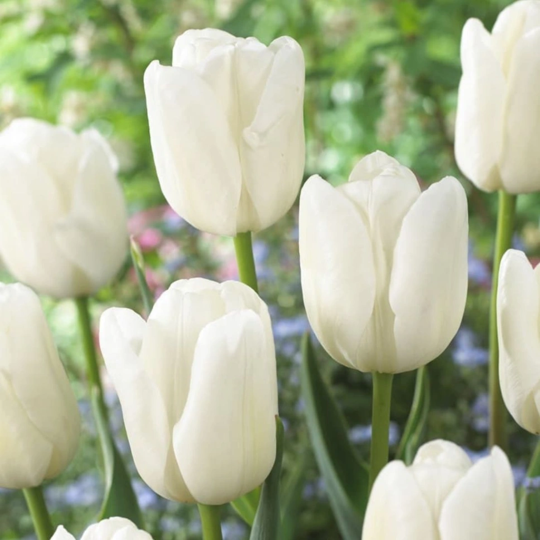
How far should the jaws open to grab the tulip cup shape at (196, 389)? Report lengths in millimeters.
It measures about 47 mm.
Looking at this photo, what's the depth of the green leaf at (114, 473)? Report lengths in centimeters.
About 48 cm.
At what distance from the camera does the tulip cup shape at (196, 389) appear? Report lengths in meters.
Its depth is about 0.38 m.
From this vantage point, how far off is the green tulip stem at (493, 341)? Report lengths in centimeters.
Depth: 51 cm.
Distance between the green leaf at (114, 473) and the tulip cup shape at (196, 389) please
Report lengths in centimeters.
Around 11 cm.
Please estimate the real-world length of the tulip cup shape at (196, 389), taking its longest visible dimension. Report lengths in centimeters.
7 cm, roughly.
